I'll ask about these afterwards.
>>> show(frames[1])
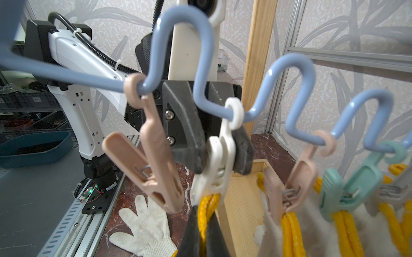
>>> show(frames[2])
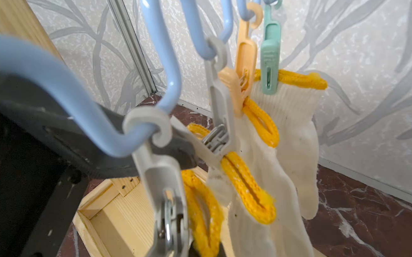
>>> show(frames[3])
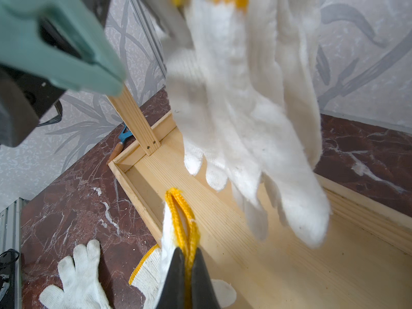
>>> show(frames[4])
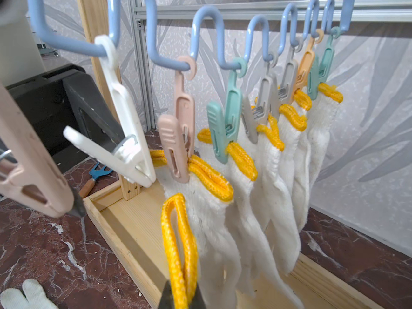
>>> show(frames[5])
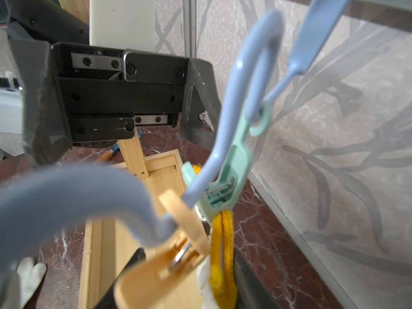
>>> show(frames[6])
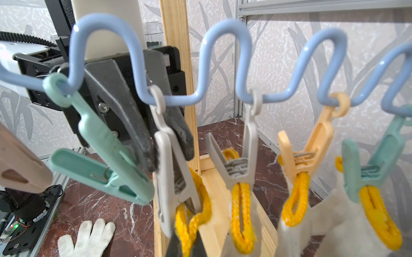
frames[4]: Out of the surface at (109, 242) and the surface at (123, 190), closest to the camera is the surface at (109, 242).
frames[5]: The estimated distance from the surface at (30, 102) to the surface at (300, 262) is 46.6 centimeters.
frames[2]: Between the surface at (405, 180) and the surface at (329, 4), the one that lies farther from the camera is the surface at (405, 180).
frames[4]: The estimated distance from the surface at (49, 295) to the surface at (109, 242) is 13.3 centimeters.
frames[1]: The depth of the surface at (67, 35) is 25.3 centimeters.
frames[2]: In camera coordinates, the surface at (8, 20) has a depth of 26.1 centimeters.
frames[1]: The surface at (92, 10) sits 54.1 centimeters from the camera.
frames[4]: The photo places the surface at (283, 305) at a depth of 36.9 centimeters.
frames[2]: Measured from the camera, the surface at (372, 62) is 32.5 centimeters away.
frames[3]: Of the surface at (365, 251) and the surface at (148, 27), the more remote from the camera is the surface at (148, 27).
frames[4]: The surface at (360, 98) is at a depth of 46.0 centimeters.
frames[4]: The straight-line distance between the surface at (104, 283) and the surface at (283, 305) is 32.5 centimeters.
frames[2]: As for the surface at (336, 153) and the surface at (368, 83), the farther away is the surface at (336, 153).
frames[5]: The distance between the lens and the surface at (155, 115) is 16.8 centimeters.
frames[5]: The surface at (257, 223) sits 41.9 centimeters from the camera.
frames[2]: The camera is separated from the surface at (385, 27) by 29.0 centimeters.
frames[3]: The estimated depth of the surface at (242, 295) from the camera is 25.0 centimeters.
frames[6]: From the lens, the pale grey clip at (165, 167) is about 8.1 centimeters away.
